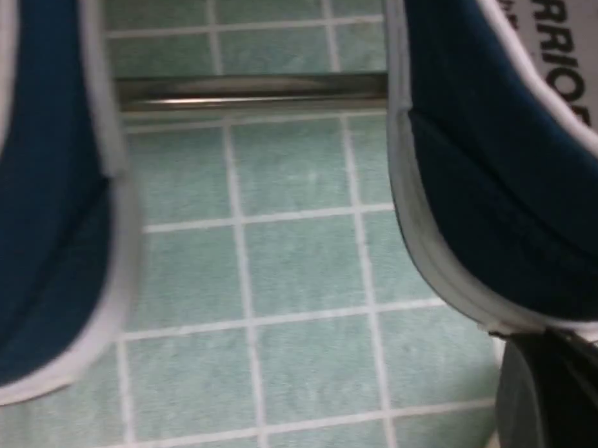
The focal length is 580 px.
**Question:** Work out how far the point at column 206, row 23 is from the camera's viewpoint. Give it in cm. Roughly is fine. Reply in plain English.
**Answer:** The camera is separated from the point at column 206, row 23 by 24 centimeters.

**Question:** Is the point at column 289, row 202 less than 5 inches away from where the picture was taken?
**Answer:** no

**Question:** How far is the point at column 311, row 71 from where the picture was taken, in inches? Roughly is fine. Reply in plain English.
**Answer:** From the lens, the point at column 311, row 71 is about 9 inches away.

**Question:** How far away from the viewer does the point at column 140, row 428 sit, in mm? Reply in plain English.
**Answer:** The distance between the lens and the point at column 140, row 428 is 214 millimeters.

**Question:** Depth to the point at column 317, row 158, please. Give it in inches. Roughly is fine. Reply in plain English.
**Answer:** The camera sees the point at column 317, row 158 at a depth of 9 inches.

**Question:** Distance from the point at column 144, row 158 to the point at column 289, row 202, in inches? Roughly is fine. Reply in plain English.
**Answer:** Measured point to point, the point at column 289, row 202 and the point at column 144, row 158 are 2 inches apart.

